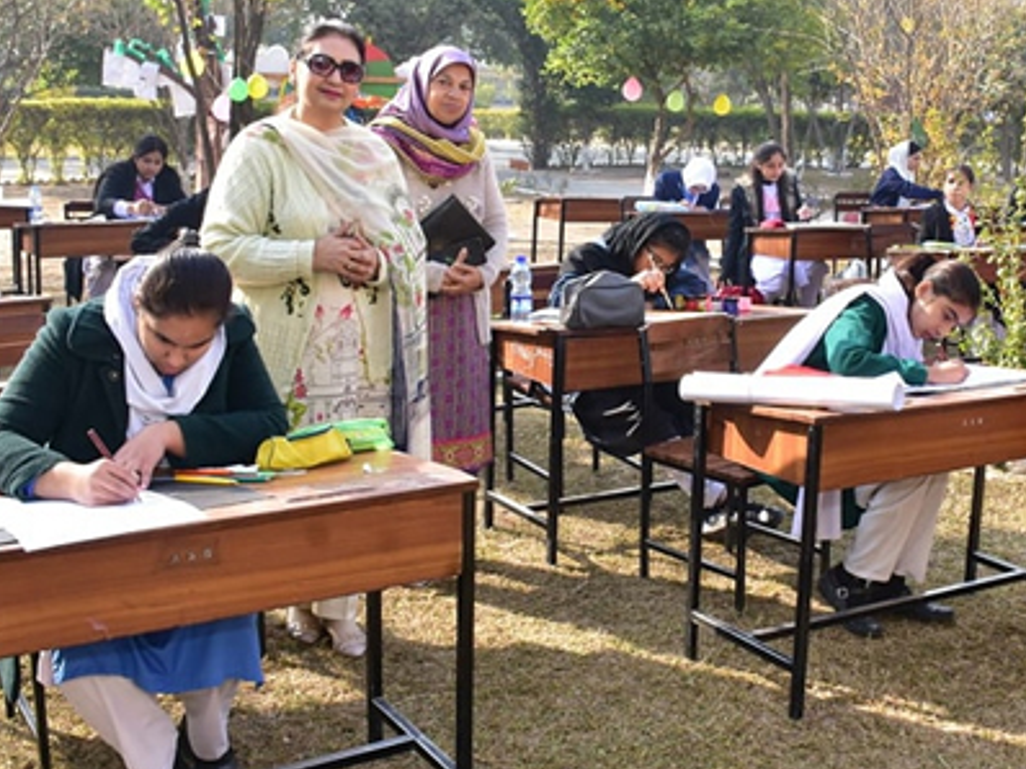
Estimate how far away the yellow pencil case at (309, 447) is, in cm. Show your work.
Opposite edges: (254, 460), (349, 444)
Real size ≈ 21.2 cm
Size in the image = √((349 - 254)² + (460 - 444)²) = 96 px
Focal length ≈ 1260 px
Depth = focal length × real size / size in the image = 1260 × 21.2 / 96 = 278.2 cm
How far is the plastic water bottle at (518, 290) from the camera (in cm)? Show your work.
Opposite edges: (517, 254), (520, 319)
Real size ≈ 27.7 cm
Size in the image = √((520 - 517)² + (319 - 254)²) = 65 px
Depth = focal length × real size / size in the image = 1260 × 27.7 / 65 = 537.0 cm
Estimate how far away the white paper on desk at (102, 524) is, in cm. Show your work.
Opposite edges: (4, 530), (189, 502)
Real size ≈ 34.6 cm
Size in the image = √((189 - 4)² + (530 - 502)²) = 187 px
Depth = focal length × real size / size in the image = 1260 × 34.6 / 187 = 233.1 cm
